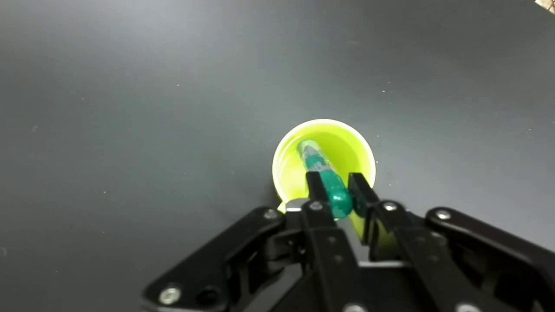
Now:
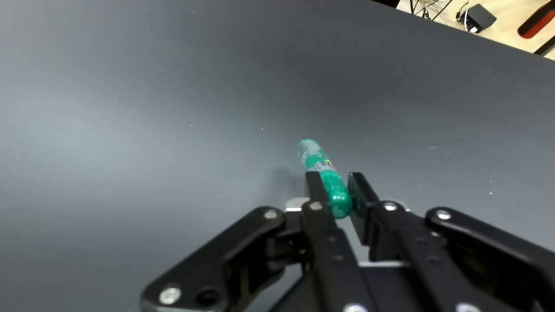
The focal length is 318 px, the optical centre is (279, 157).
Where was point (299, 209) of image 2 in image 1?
on the gripper
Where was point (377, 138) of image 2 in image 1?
[309, 21]
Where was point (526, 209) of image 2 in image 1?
[407, 111]
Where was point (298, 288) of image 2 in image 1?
on the gripper
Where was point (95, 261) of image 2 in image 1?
[74, 49]
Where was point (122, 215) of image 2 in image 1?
[98, 24]
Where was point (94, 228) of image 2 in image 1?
[78, 28]
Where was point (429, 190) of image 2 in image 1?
[332, 73]
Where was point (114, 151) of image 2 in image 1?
out of view
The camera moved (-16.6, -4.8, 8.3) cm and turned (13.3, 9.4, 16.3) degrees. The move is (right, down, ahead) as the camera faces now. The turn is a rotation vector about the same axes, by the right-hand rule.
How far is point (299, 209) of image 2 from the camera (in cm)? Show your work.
Match in image 1: it moves with the camera, so can't triangulate
Depth by eye ≈ 13.0 cm
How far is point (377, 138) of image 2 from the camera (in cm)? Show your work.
Match in image 1: (309, 21)
Lens distortion: small
Without the rotation = (309, 21) rotated by (-13.3, -9.4, -16.3) degrees = (230, 105)
Disparity in x = 230 - 377 = -147 px
Pixels from centre = 230 - 279 = -49 px
Depth = (focal length * move right - pixels from centre * move ahead) / disparity = (318 * (-16.6) - (-49) * 8.3) / (-147) = (-5278.8 - (-406.7)) / (-147) = -4872.1 / (-147) = 33.1 cm
